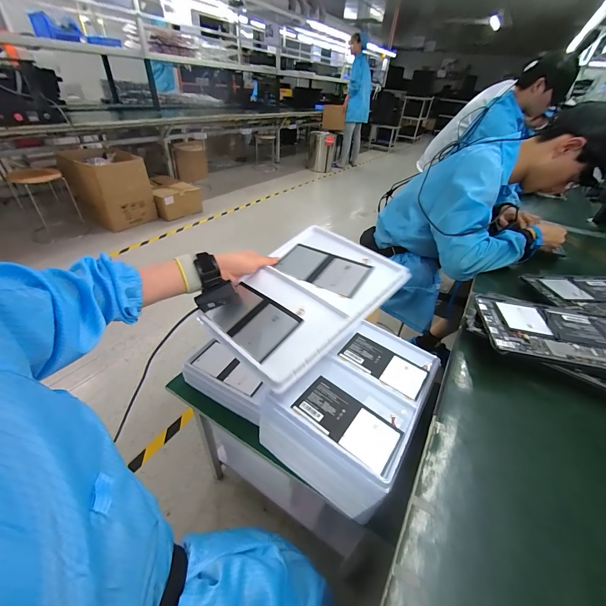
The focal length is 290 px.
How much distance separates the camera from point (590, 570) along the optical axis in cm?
28.2

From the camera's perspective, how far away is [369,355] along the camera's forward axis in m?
0.615

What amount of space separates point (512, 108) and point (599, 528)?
192.4cm

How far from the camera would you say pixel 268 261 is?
56.3 cm

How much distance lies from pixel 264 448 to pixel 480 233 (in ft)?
2.455

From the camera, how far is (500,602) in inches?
10.43

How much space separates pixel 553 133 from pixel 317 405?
0.979 meters

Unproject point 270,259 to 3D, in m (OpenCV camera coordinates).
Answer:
(-0.065, -0.086, 0.569)

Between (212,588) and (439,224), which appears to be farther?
(439,224)

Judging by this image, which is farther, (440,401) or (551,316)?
(551,316)

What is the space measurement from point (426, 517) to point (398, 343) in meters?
0.376

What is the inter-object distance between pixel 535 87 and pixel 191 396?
80.81 inches

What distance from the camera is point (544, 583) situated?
0.275 metres

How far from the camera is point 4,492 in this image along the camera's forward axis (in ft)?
0.565

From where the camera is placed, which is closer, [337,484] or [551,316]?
[337,484]

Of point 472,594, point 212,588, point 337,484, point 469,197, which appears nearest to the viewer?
point 472,594

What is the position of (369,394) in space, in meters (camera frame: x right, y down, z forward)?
(0.123, 0.171, 0.533)

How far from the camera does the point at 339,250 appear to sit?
0.581 m

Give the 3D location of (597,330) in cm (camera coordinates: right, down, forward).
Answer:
(53.7, 5.1, 52.2)

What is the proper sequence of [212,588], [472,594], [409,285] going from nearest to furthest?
[472,594] → [212,588] → [409,285]

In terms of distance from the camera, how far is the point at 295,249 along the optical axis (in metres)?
0.602

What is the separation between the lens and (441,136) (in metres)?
2.182

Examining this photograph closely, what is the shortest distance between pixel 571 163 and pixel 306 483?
41.47 inches
